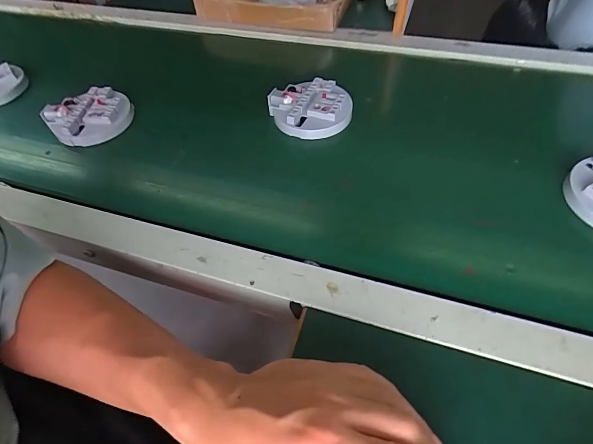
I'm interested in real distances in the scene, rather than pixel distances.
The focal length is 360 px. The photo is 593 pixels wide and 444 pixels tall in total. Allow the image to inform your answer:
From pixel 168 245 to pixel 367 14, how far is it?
574mm

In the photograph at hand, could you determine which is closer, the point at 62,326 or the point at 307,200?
the point at 62,326

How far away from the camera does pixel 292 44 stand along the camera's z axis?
1.961 ft

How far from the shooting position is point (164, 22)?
624 mm

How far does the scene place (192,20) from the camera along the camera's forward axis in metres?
0.620

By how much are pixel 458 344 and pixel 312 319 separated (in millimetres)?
120

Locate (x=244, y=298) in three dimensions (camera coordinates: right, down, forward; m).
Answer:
(-0.052, 0.076, 0.355)

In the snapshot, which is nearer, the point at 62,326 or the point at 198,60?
the point at 62,326

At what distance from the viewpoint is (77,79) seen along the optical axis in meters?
0.879

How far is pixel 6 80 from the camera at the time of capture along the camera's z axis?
54.0 centimetres

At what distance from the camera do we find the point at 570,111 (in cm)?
65.0

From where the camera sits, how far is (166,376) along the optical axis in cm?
24.6

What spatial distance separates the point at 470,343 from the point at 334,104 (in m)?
0.317

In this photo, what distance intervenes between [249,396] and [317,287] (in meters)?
0.112

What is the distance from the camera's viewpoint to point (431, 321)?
29.5 centimetres

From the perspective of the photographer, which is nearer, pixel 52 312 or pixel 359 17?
pixel 52 312

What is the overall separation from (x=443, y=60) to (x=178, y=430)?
56.9 cm

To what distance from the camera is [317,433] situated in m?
0.202

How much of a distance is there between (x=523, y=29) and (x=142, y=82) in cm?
84.8

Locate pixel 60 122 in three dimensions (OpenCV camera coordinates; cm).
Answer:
(-31.2, -13.1, 46.9)

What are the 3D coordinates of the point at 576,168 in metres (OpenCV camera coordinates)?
(0.294, -0.056, 0.373)

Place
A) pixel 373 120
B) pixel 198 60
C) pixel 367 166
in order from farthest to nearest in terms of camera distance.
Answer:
pixel 367 166 → pixel 198 60 → pixel 373 120

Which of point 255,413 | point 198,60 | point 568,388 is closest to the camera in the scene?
point 255,413
